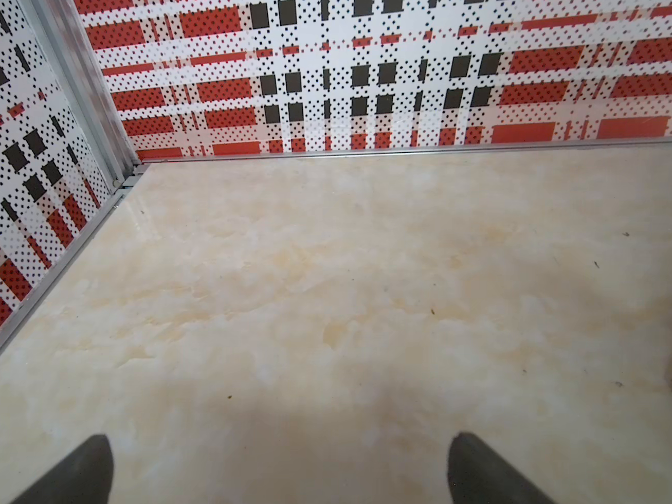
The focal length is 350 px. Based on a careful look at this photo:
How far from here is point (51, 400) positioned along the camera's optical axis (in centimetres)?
19.8

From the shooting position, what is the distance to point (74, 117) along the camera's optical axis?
0.38 metres

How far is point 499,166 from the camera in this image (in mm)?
391

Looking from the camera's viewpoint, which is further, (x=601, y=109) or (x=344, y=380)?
(x=601, y=109)

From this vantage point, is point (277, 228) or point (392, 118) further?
point (392, 118)

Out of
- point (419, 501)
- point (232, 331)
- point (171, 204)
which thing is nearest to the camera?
point (419, 501)

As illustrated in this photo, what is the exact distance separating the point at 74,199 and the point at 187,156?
0.15m

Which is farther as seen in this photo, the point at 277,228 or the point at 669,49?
the point at 669,49

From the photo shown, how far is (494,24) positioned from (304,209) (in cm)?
26.8

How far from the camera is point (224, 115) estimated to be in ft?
1.43

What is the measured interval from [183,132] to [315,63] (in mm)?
194

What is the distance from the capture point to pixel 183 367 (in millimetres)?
216

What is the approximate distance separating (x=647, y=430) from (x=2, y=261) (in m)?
0.49

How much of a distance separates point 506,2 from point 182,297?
0.41m

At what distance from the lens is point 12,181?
0.30 metres

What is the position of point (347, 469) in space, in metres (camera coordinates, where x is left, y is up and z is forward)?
(-0.005, -0.103, 0.178)

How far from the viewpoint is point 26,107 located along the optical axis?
1.045ft

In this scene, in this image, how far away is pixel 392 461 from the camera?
0.18 meters

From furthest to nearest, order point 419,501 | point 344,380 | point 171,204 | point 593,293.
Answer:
point 171,204, point 593,293, point 344,380, point 419,501

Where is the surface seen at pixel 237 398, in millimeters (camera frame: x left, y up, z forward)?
(60, -83, 202)

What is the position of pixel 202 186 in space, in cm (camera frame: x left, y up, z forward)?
(15.3, 7.0, 37.7)

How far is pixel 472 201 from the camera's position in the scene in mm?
347

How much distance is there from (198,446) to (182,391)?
0.04 m
